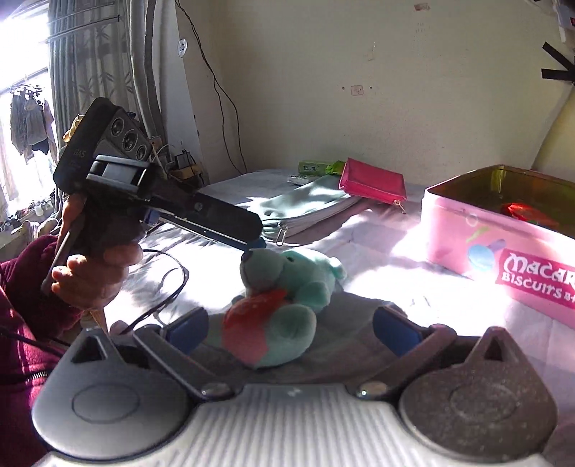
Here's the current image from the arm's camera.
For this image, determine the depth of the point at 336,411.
It's about 5.0 centimeters away.
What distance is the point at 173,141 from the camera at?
It's 105.2 centimeters away.
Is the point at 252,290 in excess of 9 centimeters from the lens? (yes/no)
Yes
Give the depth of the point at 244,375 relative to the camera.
14.4 centimeters.
